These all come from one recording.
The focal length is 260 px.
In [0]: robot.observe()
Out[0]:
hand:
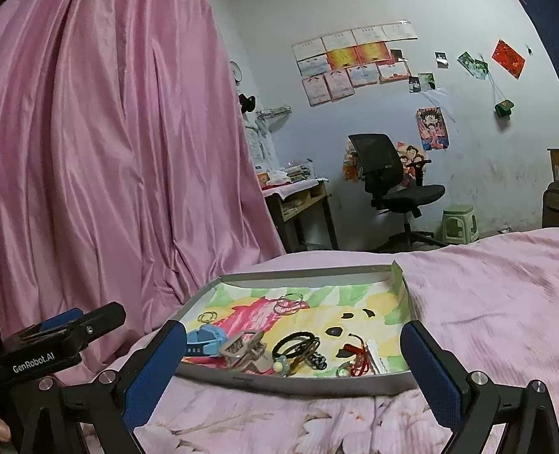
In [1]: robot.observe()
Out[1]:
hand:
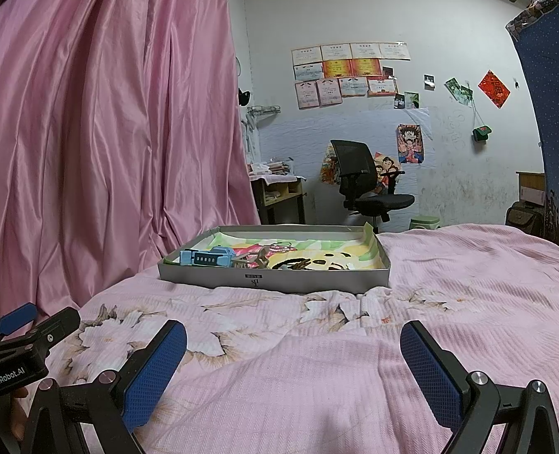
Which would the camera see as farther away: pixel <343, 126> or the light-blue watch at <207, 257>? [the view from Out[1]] Pixel <343, 126>
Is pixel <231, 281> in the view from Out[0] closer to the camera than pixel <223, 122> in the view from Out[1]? Yes
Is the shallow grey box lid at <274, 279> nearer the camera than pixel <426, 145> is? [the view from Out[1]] Yes
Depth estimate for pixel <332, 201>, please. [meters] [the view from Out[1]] Roughly 2.30 m
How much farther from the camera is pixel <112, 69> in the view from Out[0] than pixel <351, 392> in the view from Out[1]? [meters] 0.46 m
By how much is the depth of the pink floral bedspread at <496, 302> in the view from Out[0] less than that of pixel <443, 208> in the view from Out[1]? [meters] 1.76 m
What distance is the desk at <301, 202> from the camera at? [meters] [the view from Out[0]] Roughly 1.50 m
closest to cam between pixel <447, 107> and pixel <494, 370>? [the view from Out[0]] Pixel <494, 370>
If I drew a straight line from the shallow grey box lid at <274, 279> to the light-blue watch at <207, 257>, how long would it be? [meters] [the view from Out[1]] Roughly 0.11 m
